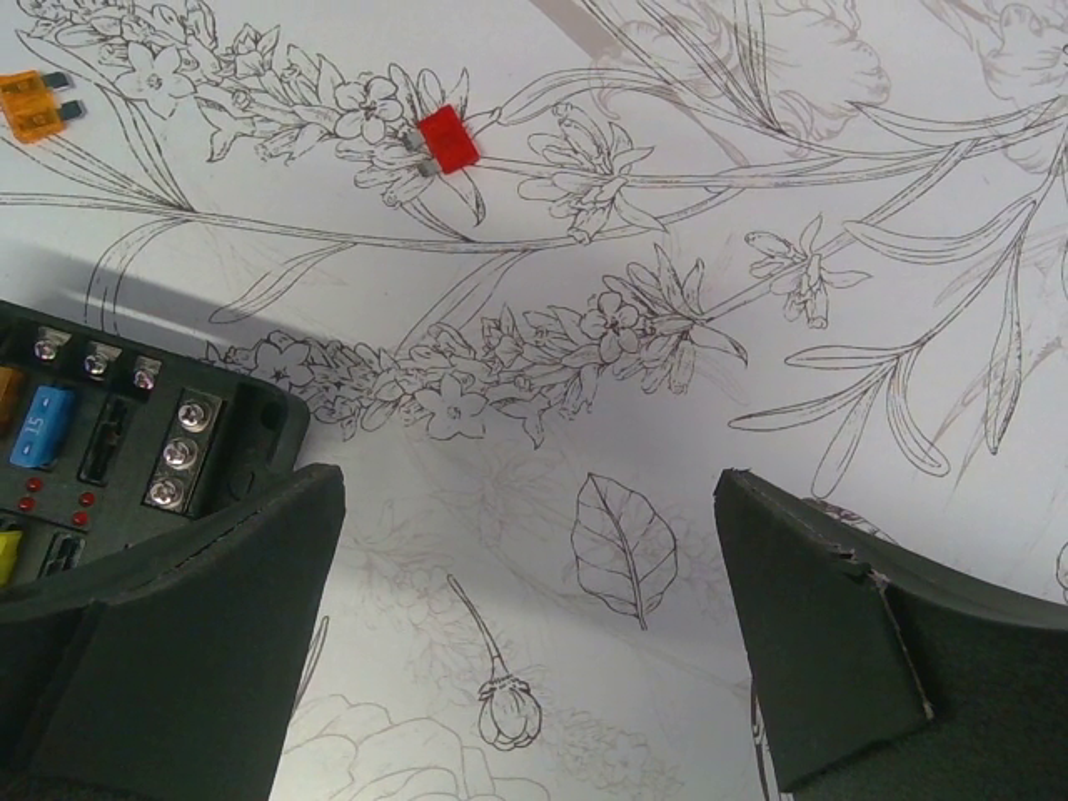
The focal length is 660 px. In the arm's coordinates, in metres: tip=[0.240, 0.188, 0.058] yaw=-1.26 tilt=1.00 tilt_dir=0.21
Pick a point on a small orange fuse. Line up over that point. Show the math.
Small orange fuse: pixel (35, 115)
Going straight down, the gripper lands at: (494, 483)
Gap right in the picture ≈ -0.131 m
Gap up in the picture ≈ 0.103 m
Picture right, in the arm's axes = (cos(yaw), sin(yaw)) = (cos(-1.26), sin(-1.26)) = (0.306, -0.952)
Picture up, in the arm's axes = (-sin(yaw), cos(yaw)) = (0.952, 0.306)
Move = gap right × picture right + gap up × picture up = -0.131 × (0.306, -0.952) + 0.103 × (0.952, 0.306) = (0.058, 0.156) m
New position = tip + move = (0.240, 0.188) + (0.058, 0.156) = (0.298, 0.344) m
Distance to move = √(0.058² + 0.156²) = 0.166 m
Lined up already (within 0.02 m)? 0.166 ≥ 0.02, so no
